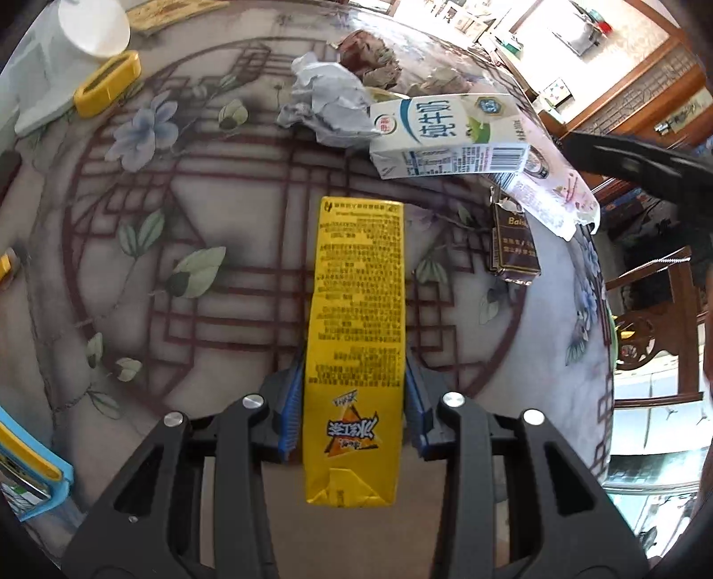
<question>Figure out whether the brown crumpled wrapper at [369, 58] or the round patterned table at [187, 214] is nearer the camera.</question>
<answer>the round patterned table</answer>
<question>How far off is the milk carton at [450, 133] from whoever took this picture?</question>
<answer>around 152 mm</answer>
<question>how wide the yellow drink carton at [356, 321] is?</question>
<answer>around 36 mm</answer>
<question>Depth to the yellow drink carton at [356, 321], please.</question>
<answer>around 99 mm</answer>
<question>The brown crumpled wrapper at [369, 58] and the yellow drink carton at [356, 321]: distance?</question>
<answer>around 242 mm</answer>
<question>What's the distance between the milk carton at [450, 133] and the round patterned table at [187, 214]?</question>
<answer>around 176 mm</answer>
